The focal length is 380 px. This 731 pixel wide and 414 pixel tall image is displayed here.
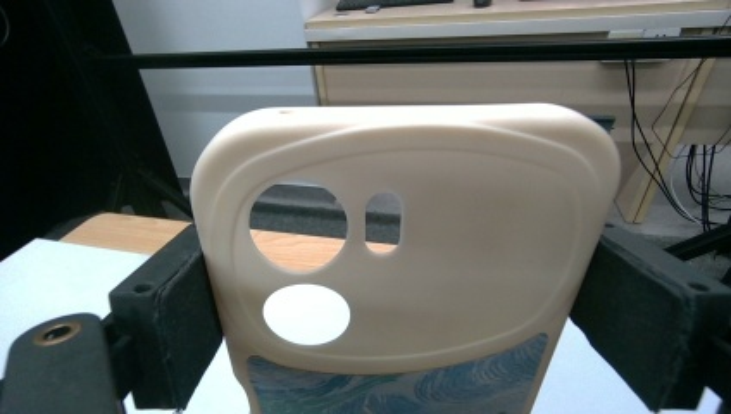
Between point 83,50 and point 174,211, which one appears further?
point 174,211

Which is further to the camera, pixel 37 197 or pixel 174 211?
pixel 174 211

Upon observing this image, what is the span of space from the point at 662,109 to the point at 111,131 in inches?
72.45

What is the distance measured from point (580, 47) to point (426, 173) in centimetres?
98.0

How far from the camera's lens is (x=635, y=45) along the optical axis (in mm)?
806

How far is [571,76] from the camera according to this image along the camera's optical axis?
3.841ft

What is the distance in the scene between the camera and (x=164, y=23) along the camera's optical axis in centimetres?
140.7

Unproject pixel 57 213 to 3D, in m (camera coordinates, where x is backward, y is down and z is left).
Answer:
(-1.352, 0.025, 1.115)

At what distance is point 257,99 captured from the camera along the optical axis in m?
1.504

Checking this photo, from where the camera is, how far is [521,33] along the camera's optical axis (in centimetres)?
109.1

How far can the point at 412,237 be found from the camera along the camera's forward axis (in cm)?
7.0

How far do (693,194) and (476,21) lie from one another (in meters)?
0.996

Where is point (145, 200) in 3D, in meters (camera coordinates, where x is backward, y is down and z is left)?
(-1.501, -0.021, 0.881)

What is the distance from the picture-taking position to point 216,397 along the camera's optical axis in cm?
32.3

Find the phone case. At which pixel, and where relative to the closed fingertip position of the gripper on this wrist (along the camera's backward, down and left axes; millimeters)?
(412,250), offset (40, 2, 0)

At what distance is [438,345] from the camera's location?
8.0cm

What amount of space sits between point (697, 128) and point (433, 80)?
83.0cm

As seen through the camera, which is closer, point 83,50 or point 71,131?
point 83,50
